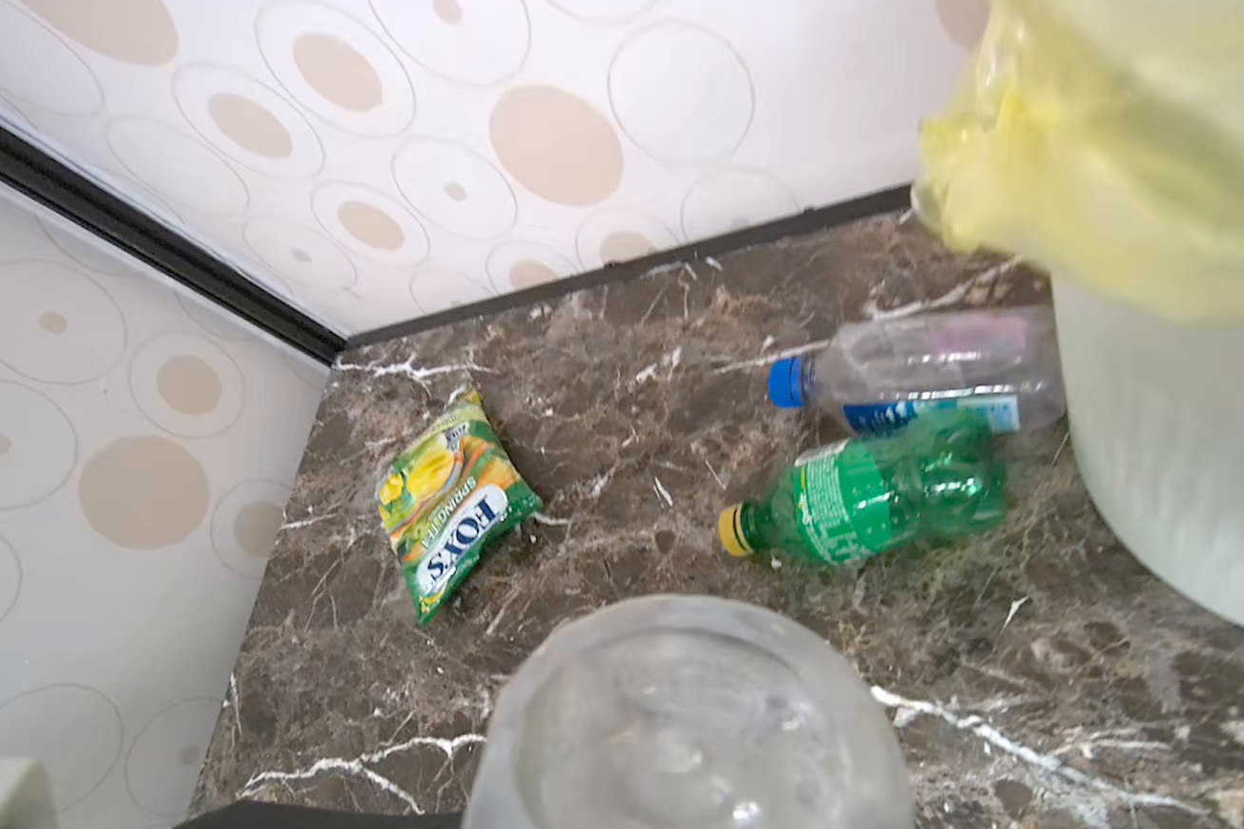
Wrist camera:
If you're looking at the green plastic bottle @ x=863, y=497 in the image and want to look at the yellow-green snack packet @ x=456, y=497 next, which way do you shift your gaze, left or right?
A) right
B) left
B
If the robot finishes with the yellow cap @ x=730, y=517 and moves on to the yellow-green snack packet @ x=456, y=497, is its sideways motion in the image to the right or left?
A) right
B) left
B
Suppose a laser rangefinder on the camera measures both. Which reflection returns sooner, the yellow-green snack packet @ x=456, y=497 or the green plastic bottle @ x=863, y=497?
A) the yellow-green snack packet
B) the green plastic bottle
B
